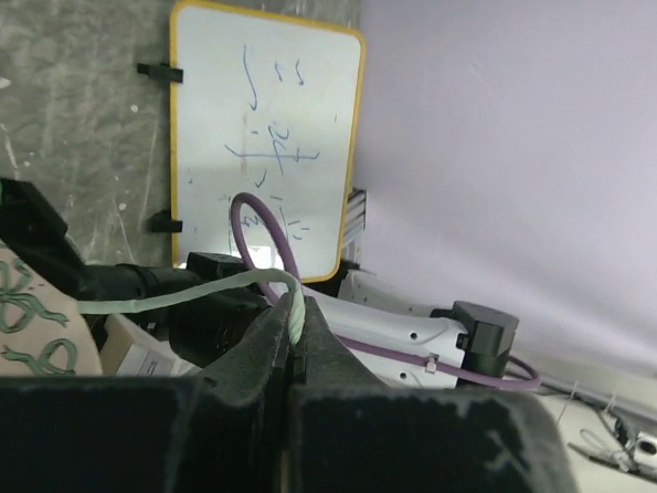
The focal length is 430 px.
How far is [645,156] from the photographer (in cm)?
66.8

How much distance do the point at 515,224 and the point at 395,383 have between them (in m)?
0.551

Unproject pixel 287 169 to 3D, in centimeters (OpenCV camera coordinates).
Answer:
(-4.6, -8.7, 49.1)

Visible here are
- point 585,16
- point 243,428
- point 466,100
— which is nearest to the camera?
point 243,428

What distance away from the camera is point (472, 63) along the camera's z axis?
28.78 inches

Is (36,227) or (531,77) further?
(531,77)

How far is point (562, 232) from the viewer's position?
2.534 feet

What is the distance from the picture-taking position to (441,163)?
826 millimetres

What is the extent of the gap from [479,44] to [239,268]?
1.940 ft

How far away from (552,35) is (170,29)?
57.0 cm

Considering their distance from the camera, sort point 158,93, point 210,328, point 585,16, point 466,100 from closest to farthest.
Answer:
1. point 210,328
2. point 158,93
3. point 585,16
4. point 466,100

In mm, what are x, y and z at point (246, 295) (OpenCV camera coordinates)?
(-58, 35, 304)

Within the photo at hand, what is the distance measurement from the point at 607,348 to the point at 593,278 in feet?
0.520

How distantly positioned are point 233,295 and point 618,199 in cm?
69.0

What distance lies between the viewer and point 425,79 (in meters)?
0.779

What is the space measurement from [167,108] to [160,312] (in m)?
0.247

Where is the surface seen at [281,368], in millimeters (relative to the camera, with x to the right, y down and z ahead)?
(-9, 24, 84)

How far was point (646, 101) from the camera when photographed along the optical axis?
639 mm

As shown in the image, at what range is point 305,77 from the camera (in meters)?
0.463

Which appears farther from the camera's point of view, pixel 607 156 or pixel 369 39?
pixel 369 39

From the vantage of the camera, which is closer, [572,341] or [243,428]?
[243,428]

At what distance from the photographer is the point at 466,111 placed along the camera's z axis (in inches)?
30.17

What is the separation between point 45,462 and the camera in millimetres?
29
